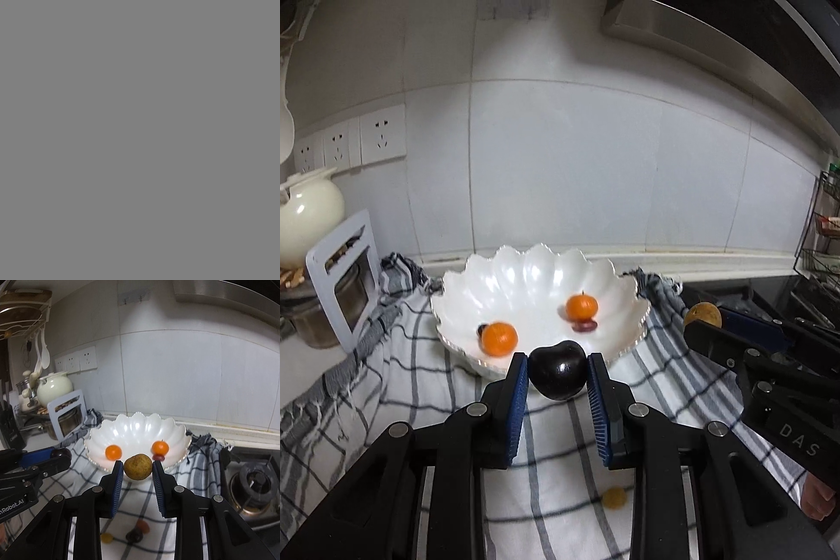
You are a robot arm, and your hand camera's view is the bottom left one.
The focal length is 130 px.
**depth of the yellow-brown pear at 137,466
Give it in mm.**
113 mm

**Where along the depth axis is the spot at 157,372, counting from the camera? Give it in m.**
0.420 m

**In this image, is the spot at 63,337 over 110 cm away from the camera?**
No

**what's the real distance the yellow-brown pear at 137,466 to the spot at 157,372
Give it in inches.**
14.6 in

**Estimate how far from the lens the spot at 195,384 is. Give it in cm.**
39.7 cm

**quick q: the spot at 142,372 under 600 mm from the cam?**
Yes

